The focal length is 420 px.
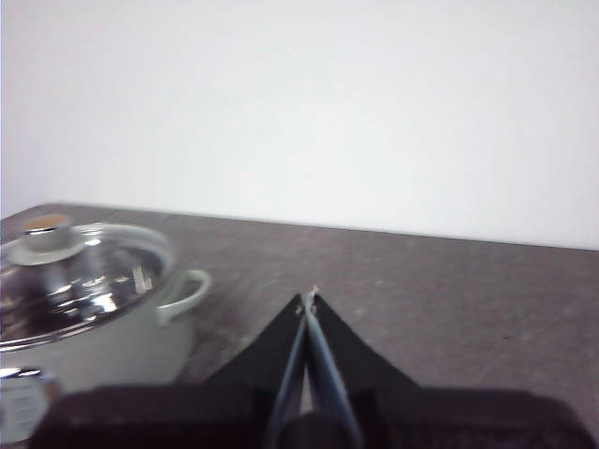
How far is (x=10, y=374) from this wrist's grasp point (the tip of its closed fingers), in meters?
0.32

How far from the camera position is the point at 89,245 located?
1.704 ft

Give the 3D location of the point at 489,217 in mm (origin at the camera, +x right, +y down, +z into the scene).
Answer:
(320, -10, 745)

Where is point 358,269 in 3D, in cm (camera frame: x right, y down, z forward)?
(8.4, 7.6, 68.4)

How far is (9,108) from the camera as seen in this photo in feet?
3.09

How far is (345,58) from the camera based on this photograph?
70.6 centimetres

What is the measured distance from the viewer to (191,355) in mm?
510

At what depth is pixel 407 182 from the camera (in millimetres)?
761

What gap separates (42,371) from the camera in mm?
336

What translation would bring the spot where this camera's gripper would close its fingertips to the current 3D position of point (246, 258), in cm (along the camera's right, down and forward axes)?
(-10.5, 3.6, 59.8)

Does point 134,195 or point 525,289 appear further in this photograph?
point 134,195

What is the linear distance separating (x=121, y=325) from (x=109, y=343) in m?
0.02

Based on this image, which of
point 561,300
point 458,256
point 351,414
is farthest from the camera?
point 458,256

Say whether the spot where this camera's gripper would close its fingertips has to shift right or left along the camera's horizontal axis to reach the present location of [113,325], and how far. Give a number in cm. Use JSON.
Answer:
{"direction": "left", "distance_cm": 16.6}

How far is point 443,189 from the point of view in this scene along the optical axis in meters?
0.75

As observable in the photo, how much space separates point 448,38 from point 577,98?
0.691 ft

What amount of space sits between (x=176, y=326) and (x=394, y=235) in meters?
0.48

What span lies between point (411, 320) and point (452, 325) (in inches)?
2.01

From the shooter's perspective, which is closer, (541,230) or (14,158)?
(541,230)

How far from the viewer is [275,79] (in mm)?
753

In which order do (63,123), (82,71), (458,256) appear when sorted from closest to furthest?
(458,256), (82,71), (63,123)

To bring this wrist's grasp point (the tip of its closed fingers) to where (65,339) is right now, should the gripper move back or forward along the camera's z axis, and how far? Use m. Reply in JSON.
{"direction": "forward", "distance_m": 0.207}

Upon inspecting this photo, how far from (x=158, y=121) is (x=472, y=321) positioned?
26.96 inches

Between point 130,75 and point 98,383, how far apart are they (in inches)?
25.80

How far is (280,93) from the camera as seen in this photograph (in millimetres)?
761

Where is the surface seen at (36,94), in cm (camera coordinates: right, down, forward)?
(-57.8, -27.7, 90.7)
